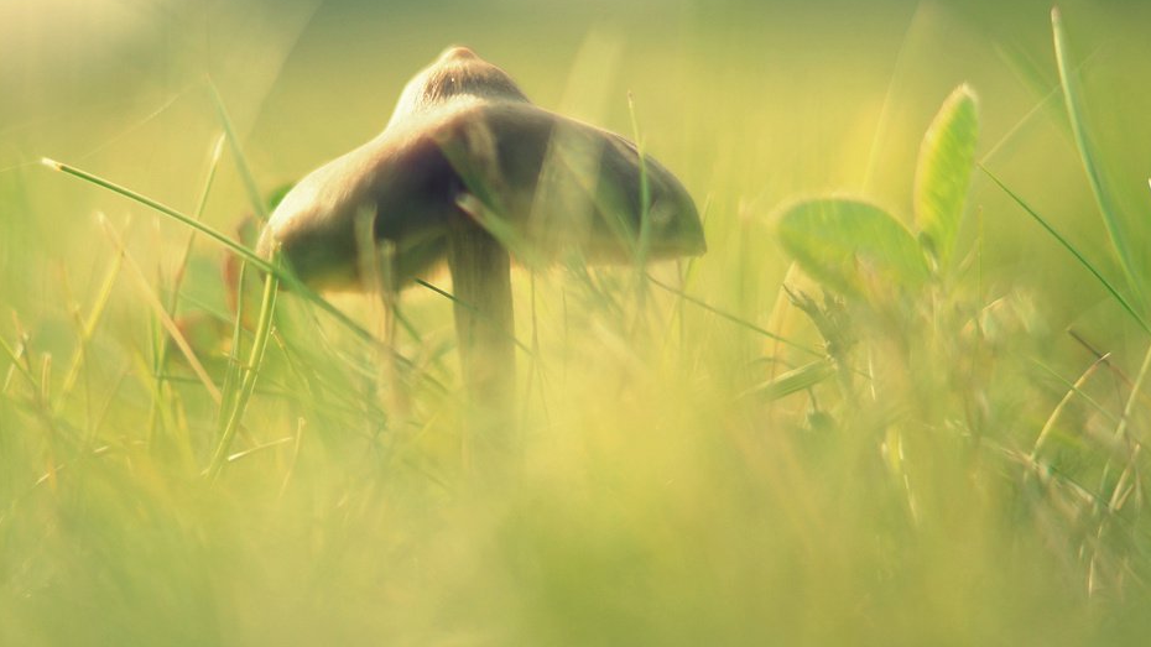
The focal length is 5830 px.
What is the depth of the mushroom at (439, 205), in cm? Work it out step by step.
Edges: (419, 71), (700, 256)
Actual size ≈ 2.5 cm
Apparent size = sqrt((700 - 419)^2 + (256 - 71)^2) = 336 px
Depth = focal length * actual size / apparent size = 5830 * 2.5 / 336 = 43.4 cm
